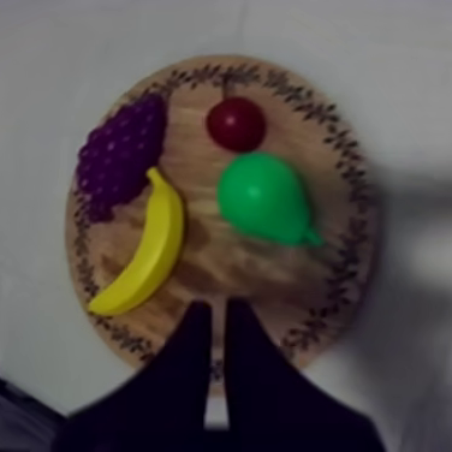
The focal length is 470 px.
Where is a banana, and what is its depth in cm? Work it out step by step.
Position in the image: (144, 247)
Edge pixels: (118, 314), (174, 189)
Apparent span = sqrt((174 - 118)**2 + (314 - 189)**2) = 137 px
Actual span ~ 12.4 cm
Distance = focal length * actual span / apparent span = 470 * 12.4 / 137 = 42.5 cm
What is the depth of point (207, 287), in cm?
40.8
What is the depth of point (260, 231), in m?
0.350
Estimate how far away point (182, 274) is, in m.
0.419
